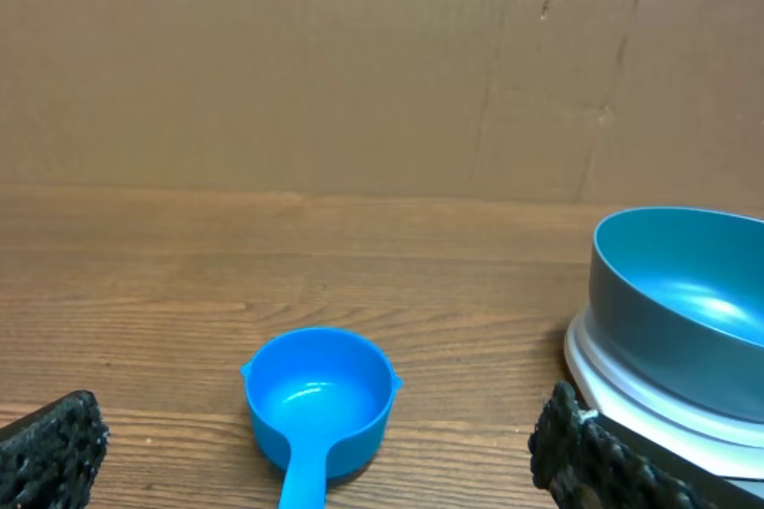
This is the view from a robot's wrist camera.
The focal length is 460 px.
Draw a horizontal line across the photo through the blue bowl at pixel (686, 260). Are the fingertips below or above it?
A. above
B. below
B
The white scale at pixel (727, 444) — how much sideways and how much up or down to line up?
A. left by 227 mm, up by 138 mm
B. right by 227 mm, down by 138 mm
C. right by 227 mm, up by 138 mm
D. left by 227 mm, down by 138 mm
B
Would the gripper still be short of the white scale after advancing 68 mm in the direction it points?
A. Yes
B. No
A
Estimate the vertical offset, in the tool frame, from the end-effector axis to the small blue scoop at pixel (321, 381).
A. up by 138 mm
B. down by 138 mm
B
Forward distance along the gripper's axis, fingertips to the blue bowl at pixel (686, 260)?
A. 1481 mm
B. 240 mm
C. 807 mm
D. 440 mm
B
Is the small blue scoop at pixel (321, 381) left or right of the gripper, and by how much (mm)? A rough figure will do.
Left by 4 mm
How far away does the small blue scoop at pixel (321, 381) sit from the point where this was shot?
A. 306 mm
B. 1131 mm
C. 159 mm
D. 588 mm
A
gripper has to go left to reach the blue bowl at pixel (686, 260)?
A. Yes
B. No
B
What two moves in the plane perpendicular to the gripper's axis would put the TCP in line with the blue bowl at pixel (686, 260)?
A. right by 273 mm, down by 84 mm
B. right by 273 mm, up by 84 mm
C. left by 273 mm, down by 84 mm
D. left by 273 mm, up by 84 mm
A
